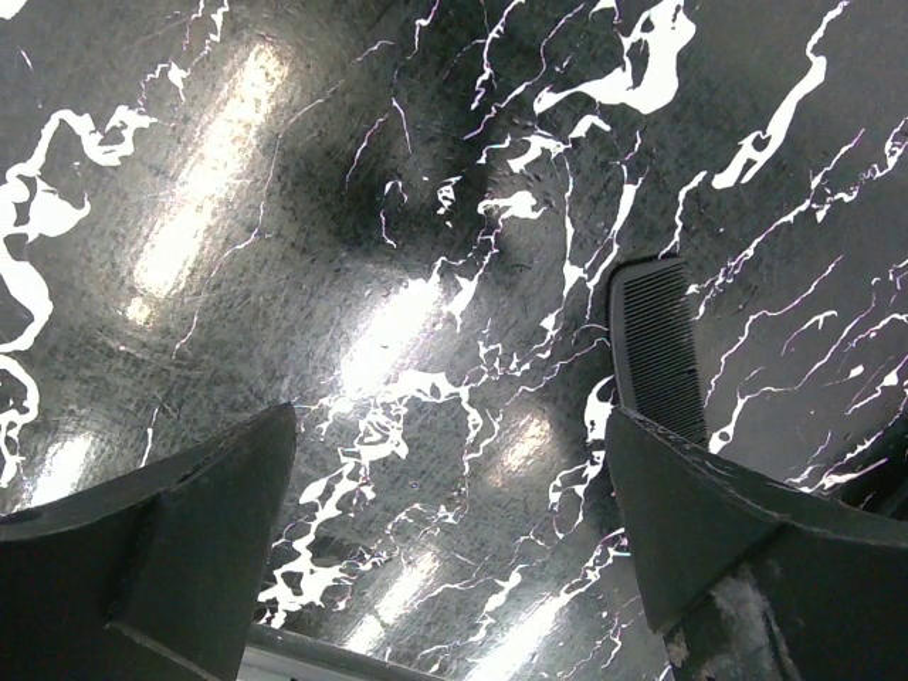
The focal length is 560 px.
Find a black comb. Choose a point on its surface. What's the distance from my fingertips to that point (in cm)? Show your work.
Where the fingertips would meet: pixel (448, 417), depth ≈ 14.9 cm
Black comb: pixel (650, 318), depth ≈ 22.2 cm
Forward = object depth − fingertip depth = 22.2 − 14.9 = 7.3 cm
Right of the fingertips ≈ 8.0 cm
Down from the fingertips ≈ -3.0 cm
Total distance = √(forward² + right² + down²) = √(7.3² + 8.0² + (-3.0)²) = 11.2 cm
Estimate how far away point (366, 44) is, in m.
0.166
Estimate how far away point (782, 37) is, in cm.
18.2
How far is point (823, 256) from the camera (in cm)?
22.1
